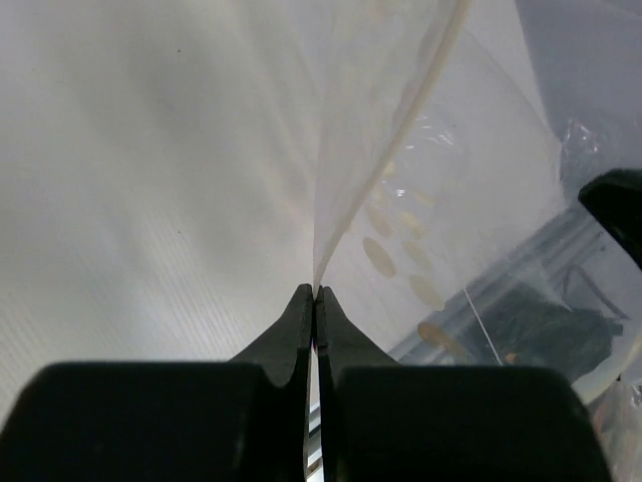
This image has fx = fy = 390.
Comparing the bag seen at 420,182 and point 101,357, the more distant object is the bag seen at 420,182.
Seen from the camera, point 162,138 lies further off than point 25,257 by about 0.047 metres.
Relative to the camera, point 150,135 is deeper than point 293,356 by 0.237 metres.
